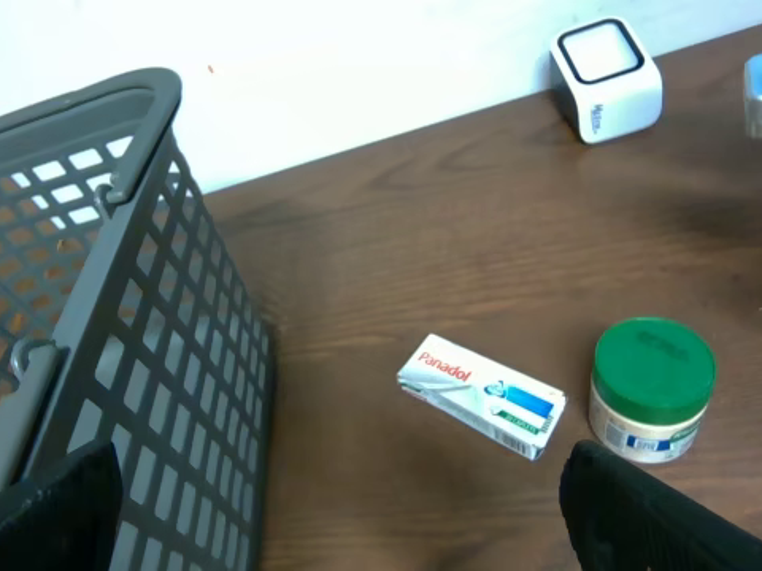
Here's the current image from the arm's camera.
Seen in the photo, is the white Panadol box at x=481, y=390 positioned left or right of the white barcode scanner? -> left
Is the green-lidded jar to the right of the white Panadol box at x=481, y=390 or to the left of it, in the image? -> right
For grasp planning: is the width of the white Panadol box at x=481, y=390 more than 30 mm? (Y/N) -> Y
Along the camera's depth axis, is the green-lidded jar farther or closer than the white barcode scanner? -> closer
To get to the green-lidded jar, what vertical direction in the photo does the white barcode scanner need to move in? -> down
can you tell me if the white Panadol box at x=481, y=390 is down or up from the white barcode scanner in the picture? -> down
